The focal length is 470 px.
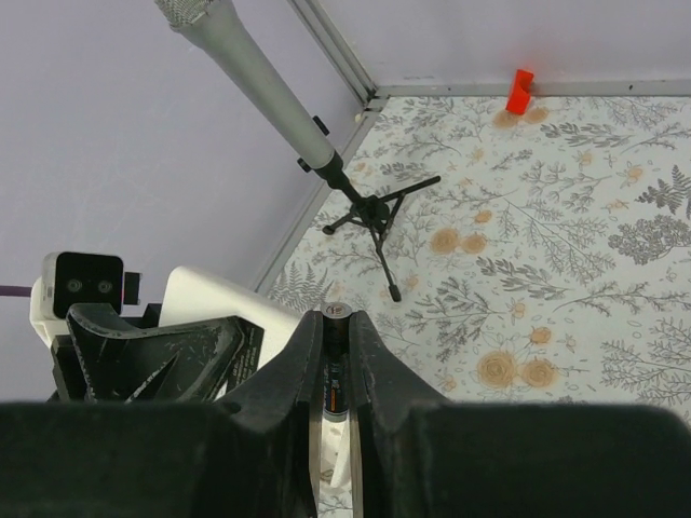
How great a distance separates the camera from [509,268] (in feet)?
1.733

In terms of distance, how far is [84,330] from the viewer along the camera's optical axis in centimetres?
23.1

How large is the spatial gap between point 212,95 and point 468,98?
38.4 centimetres

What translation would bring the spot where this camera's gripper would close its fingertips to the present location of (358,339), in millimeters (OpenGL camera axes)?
(6, 0, 34)

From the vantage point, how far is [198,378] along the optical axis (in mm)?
190

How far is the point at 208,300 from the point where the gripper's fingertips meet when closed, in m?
0.084

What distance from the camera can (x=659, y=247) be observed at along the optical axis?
455 mm

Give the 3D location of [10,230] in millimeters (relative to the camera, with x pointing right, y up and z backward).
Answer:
(-409, 35, -558)

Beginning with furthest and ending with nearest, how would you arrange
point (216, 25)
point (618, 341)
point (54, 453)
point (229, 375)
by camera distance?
point (618, 341) → point (216, 25) → point (229, 375) → point (54, 453)

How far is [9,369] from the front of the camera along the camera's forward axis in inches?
23.36

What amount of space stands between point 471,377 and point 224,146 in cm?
49.9

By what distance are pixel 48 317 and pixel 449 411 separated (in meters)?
0.294

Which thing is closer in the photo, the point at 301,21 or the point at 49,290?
the point at 49,290

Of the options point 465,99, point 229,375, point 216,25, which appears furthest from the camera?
point 465,99

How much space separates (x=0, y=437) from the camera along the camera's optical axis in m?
0.032

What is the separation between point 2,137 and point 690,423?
2.441 feet

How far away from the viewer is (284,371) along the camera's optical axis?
0.093m

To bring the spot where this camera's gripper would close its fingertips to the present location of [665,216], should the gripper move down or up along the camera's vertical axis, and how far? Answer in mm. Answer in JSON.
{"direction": "up", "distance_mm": 63}

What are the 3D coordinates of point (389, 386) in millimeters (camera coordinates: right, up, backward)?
(8, -23, -85)

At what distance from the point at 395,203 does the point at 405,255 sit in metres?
0.091

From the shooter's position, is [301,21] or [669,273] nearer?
[669,273]

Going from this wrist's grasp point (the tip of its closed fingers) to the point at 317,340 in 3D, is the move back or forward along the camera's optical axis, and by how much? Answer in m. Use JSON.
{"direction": "back", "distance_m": 0.032}

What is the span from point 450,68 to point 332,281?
384 mm

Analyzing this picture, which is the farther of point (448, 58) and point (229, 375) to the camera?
point (448, 58)

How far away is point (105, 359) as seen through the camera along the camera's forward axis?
0.224m

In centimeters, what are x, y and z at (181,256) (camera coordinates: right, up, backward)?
(-25.6, 0.4, -72.4)

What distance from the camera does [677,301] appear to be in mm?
422
